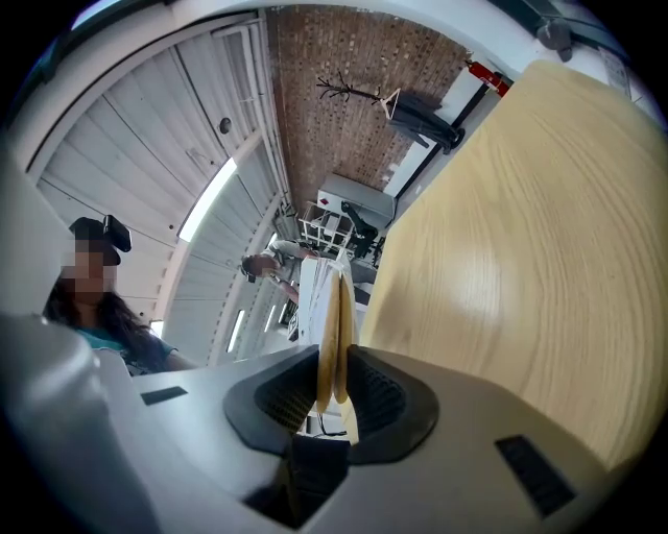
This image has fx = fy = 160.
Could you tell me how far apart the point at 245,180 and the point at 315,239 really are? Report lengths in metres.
~2.559 m.
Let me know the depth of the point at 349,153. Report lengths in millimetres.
~2339 mm.
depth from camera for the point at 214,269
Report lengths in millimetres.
~2516 mm.
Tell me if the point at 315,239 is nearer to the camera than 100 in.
No.
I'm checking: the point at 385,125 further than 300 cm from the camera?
No.
